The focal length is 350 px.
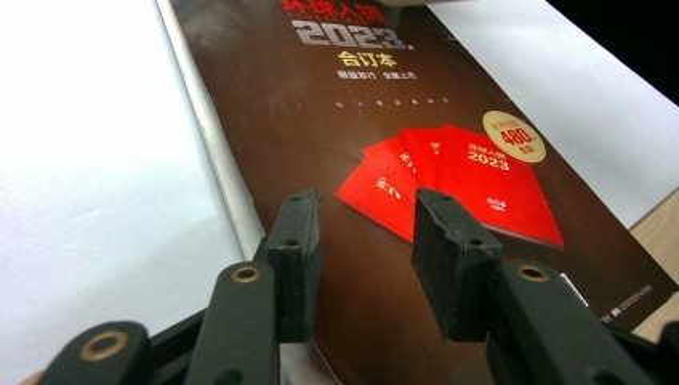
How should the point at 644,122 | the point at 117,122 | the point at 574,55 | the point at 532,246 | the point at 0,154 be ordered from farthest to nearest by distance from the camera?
the point at 574,55, the point at 644,122, the point at 532,246, the point at 117,122, the point at 0,154

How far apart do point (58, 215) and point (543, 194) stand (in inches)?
8.58

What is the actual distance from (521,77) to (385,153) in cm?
19.1

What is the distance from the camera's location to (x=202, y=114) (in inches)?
5.66

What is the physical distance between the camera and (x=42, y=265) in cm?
9.8

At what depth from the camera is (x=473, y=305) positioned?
0.07 meters

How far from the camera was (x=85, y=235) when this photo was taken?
107 millimetres

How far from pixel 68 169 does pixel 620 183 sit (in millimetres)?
311

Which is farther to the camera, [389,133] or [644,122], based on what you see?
[644,122]

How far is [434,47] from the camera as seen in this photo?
255mm

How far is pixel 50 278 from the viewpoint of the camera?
0.10 meters

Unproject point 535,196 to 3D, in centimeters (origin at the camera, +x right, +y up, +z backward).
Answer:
(10.7, -0.2, -18.8)

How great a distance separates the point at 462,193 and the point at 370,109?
64mm

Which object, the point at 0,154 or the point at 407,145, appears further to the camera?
the point at 407,145

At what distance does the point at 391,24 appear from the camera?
253 mm

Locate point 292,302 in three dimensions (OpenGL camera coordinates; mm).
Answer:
(-10, -23, -72)

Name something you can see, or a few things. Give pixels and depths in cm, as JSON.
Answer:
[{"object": "cover", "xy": [385, 97], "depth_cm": 19.6}]

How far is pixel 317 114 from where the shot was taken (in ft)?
0.55
